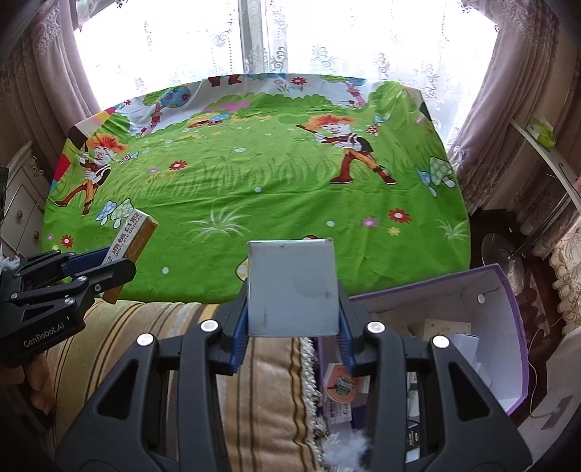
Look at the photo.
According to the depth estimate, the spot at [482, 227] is 103 centimeters from the camera.
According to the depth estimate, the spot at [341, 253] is 27 centimeters from the camera.
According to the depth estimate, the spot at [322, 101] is 53 centimeters from the camera.
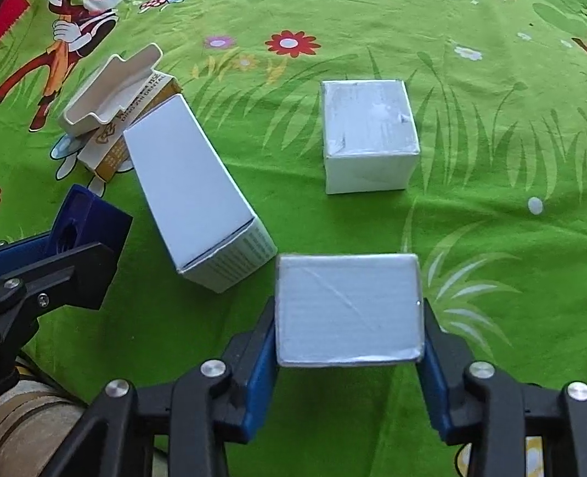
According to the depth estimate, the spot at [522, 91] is 17 centimeters from the camera.
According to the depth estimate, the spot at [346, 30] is 21 centimeters from the camera.
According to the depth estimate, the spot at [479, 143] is 16 centimeters from the camera.
